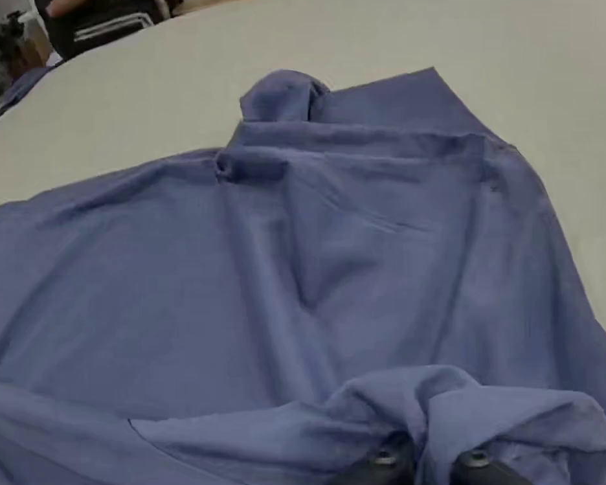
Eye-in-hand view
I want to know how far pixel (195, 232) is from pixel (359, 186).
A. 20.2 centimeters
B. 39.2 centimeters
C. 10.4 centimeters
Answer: C
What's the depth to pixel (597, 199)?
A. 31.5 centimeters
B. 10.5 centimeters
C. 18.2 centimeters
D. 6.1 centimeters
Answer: C
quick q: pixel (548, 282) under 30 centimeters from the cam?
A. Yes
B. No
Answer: A
